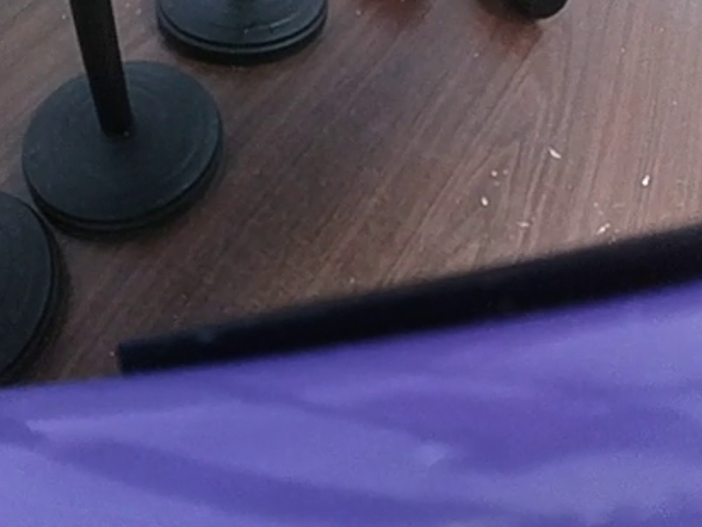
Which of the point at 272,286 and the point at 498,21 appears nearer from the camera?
the point at 272,286

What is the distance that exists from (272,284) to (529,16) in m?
0.281

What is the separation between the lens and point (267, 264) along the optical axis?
270 millimetres

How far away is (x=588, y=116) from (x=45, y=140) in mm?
333

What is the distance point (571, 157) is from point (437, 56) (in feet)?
0.356

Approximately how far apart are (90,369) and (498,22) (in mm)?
349

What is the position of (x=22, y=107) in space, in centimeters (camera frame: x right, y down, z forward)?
(-19.1, -8.9, 28.8)

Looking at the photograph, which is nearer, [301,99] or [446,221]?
[446,221]

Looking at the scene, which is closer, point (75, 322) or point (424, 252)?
point (75, 322)

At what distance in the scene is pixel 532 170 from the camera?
324mm

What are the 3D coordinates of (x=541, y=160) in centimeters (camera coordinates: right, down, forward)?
(11.5, -6.2, 32.9)

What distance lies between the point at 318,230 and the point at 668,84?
31.8 cm

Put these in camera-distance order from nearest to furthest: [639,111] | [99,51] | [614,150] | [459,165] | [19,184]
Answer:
[99,51]
[19,184]
[459,165]
[614,150]
[639,111]

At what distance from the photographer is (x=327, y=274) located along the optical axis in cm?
27.3

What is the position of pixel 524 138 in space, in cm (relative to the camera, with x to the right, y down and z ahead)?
(10.6, -7.6, 33.4)

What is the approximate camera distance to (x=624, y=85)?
38.0 centimetres

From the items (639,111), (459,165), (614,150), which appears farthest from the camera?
(639,111)

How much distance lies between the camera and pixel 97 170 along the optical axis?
0.848 ft

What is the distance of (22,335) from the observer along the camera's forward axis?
22.0 cm

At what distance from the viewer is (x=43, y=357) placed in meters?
0.232

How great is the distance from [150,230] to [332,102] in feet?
0.419

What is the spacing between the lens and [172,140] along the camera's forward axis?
0.273 meters

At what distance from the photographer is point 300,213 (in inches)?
11.25
